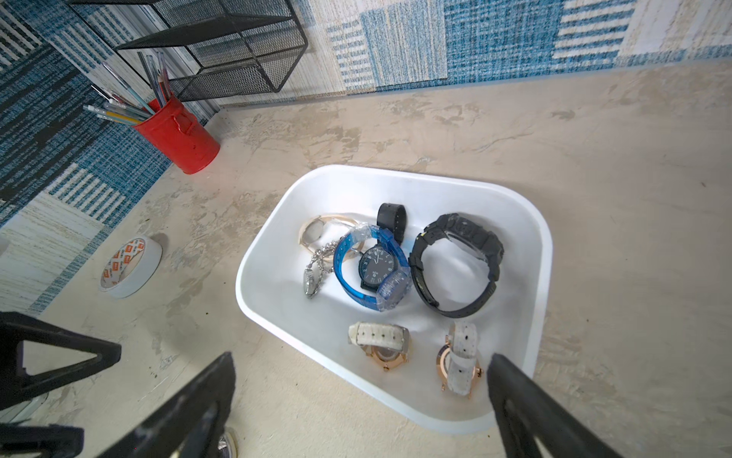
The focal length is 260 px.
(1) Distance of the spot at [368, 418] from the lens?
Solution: 21cm
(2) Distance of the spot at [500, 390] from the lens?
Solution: 9cm
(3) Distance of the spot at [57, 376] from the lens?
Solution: 21cm
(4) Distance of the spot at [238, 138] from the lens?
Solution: 55cm
